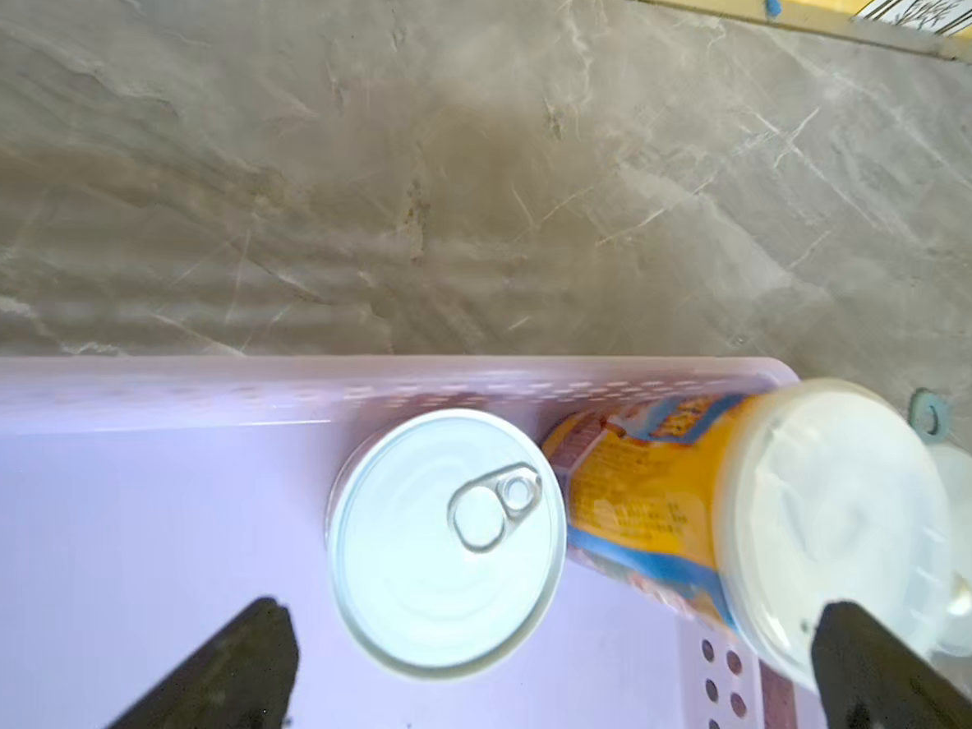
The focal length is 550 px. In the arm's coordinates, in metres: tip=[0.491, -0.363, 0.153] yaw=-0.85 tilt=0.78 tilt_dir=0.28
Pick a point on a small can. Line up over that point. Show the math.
Small can: pixel (445, 504)
Going straight down, the gripper lands at: (441, 552)
Gap right in the picture ≈ 0.001 m
Gap up in the picture ≈ 0.014 m
Picture right, in the arm's axes = (cos(yaw), sin(yaw)) = (cos(-0.85), sin(-0.85)) = (0.660, -0.751)
Picture up, in the arm's axes = (-sin(yaw), cos(yaw)) = (0.751, 0.660)
Move = gap right * picture right + gap up * picture up = 0.001 * (0.660, -0.751) + 0.014 * (0.751, 0.660) = (0.011, 0.008) m
Target = tip + move = (0.491, -0.363) + (0.011, 0.008) = (0.502, -0.355) m
Length of the move = sqrt(0.011^2 + 0.008^2) = 0.014 m
Lined up to begin with (within 0.02 m)? 0.014 < 0.02, so yes
